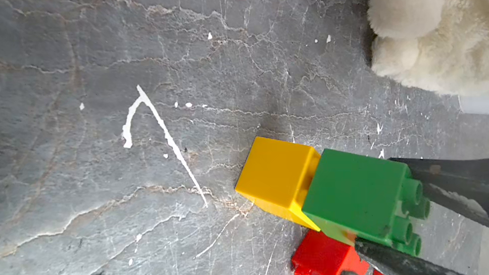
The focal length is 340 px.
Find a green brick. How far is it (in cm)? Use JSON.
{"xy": [364, 199], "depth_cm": 14.7}
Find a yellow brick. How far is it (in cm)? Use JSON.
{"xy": [280, 163], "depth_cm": 18.1}
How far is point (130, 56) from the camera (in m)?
0.145
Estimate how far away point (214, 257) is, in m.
0.182
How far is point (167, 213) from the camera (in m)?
0.161
